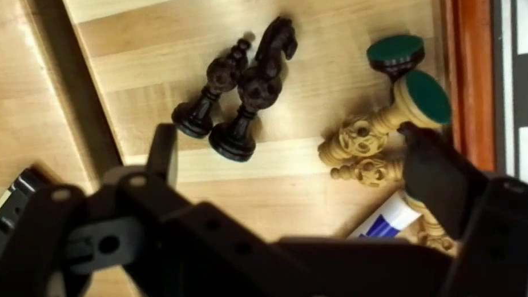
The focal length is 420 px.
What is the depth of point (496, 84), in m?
0.210
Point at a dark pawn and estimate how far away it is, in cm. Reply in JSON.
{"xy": [189, 116], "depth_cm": 26.5}
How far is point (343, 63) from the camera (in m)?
0.247
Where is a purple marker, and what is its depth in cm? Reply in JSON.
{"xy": [395, 215], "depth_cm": 25.5}
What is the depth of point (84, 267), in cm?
11.0
